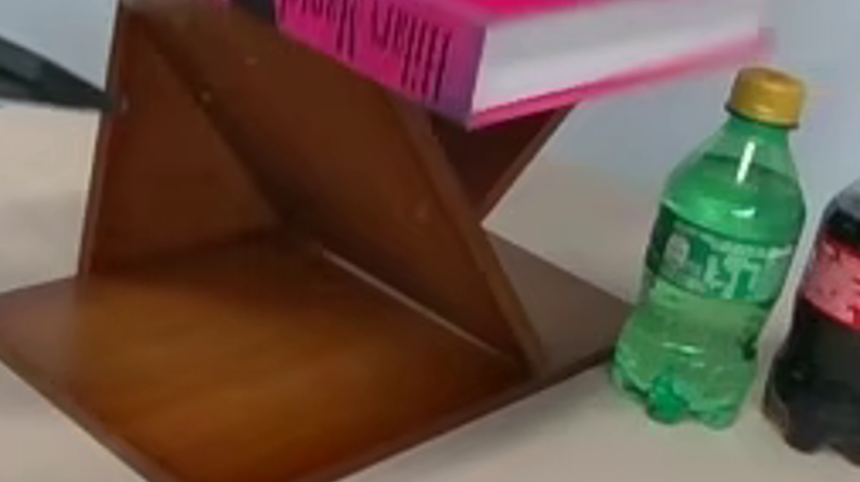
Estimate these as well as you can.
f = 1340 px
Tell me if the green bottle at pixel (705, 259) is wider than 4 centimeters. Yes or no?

yes

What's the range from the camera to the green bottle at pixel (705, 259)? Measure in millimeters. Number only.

559

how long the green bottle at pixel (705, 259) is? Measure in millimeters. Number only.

158

